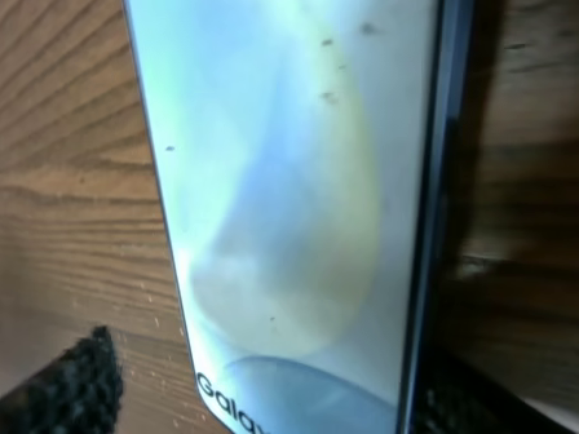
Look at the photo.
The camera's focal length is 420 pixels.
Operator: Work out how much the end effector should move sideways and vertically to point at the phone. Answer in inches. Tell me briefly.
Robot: I'd say 0.2 inches to the right and 2.5 inches up.
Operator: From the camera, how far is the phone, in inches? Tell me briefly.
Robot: It's 2.8 inches away.
